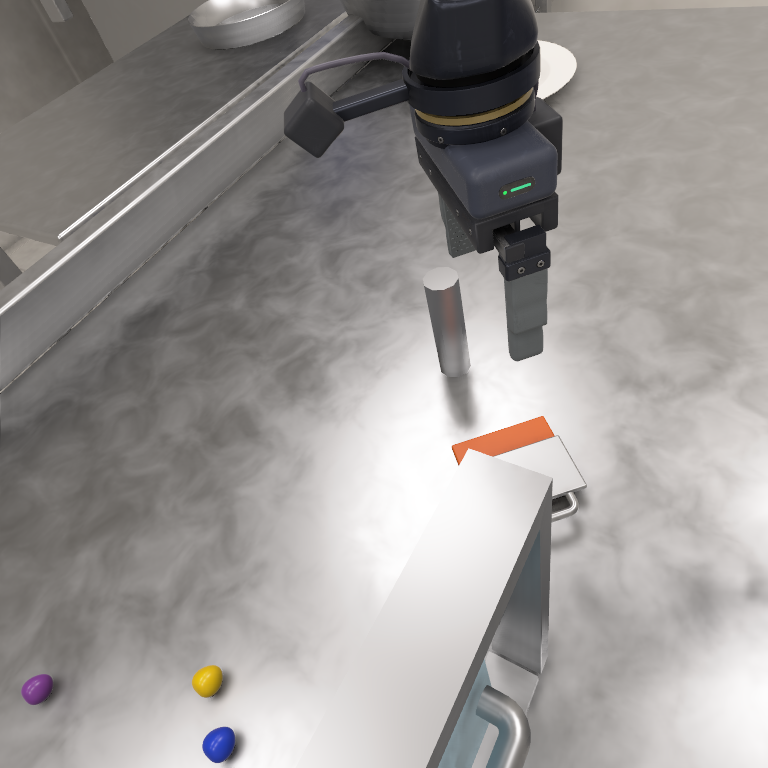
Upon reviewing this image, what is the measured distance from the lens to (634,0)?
2.627 metres

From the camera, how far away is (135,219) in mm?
907

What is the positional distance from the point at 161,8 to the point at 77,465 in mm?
2029

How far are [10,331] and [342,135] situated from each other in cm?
66.4

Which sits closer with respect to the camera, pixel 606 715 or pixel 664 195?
pixel 606 715

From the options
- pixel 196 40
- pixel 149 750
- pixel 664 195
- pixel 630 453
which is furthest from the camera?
pixel 196 40

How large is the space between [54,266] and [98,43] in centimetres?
301.0

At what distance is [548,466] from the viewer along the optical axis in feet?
1.763

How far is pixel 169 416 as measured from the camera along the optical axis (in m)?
0.707

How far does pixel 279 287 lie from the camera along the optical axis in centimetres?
82.9

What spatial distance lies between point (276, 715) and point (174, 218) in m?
0.788

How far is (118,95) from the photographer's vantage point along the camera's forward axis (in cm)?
144.4

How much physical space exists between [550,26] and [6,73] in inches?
108.83

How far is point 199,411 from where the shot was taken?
702mm

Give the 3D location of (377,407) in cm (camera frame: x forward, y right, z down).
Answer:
(64.9, -0.7, 2.6)

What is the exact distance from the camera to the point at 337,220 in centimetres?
91.1

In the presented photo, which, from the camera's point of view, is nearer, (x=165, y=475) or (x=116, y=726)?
(x=116, y=726)

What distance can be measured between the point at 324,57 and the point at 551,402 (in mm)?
933

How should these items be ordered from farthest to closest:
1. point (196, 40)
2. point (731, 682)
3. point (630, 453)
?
point (196, 40), point (630, 453), point (731, 682)

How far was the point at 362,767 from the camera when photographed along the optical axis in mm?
196

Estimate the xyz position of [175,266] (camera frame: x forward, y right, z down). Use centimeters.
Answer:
(92.1, -33.3, -18.8)

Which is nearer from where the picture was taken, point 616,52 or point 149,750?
point 149,750

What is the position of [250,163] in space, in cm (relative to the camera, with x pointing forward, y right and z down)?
(107.7, -24.9, -41.2)
